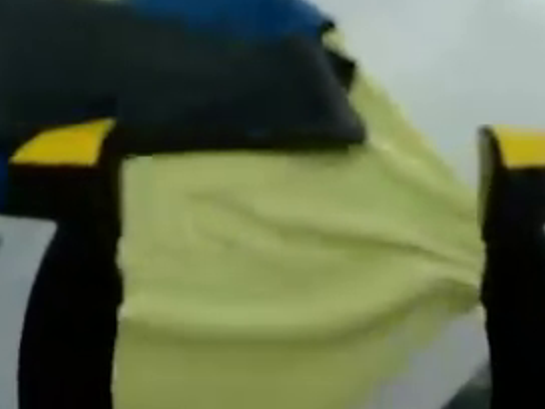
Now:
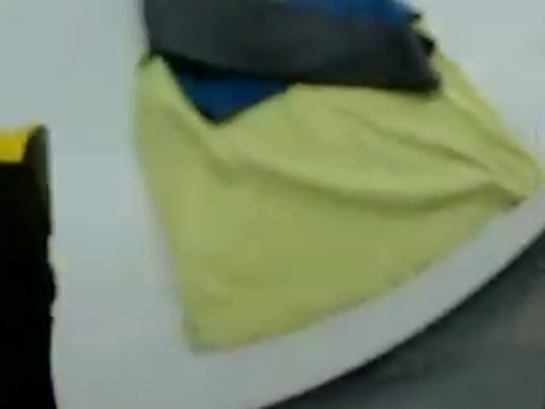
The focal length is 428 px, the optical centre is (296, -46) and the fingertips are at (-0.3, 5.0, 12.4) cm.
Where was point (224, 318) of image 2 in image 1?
out of view
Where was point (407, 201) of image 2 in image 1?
[318, 335]
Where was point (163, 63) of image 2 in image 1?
out of view
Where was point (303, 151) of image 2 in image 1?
[139, 271]
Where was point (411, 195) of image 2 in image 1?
[322, 327]
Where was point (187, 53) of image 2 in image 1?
out of view
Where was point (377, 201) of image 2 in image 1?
[265, 340]
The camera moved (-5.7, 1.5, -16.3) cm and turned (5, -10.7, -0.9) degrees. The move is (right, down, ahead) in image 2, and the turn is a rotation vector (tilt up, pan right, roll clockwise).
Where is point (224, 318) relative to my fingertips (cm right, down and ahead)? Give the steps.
In image 1: out of view, so can't triangulate
Depth by eye ≈ 19.5 cm
Right of the camera ≈ -4.6 cm
Down from the camera ≈ 23.2 cm
From the fingertips = (right, down, depth) − fingertips = (-4.6, 23.2, 19.5) − (-0.3, 5.0, 12.4) = (-4.3, 18.2, 7.1) cm
Between the fingers? no
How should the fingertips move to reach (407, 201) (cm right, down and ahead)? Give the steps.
In image 1: (318, 335)
Lens distortion: too large to triangulate
Depth by eye ≈ 30.3 cm
Right of the camera ≈ 9.2 cm
Down from the camera ≈ 20.5 cm
From the fingertips = (right, down, depth) − fingertips = (9.2, 20.5, 30.3) − (-0.3, 5.0, 12.4) = (9.5, 15.5, 17.9) cm
Between the fingers? no
